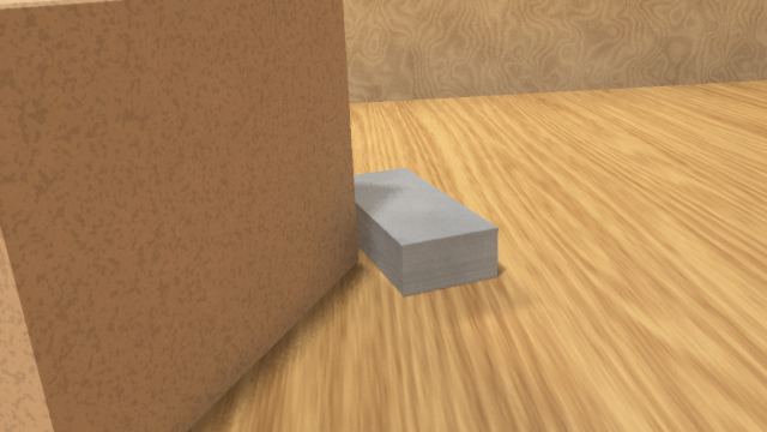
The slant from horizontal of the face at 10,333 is 90°.
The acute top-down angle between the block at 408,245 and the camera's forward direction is 19°.
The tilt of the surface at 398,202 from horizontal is 0°.
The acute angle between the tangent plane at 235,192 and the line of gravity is 0°.
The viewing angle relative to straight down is 70°.
